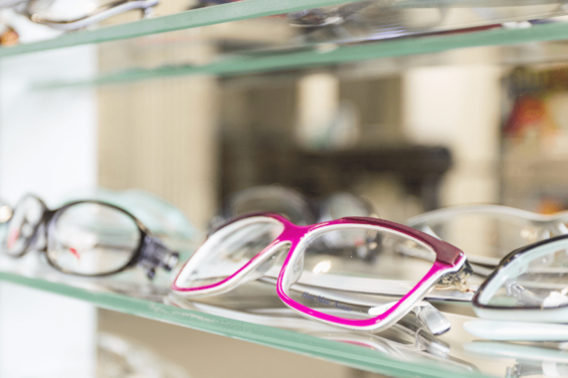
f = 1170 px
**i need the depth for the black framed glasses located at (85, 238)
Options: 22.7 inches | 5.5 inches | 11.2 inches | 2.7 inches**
22.7 inches

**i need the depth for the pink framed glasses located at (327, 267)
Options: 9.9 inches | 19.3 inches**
19.3 inches

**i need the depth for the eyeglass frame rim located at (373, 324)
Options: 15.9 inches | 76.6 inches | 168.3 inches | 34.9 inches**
15.9 inches

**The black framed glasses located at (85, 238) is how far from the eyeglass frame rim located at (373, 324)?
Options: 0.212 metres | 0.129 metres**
0.212 metres

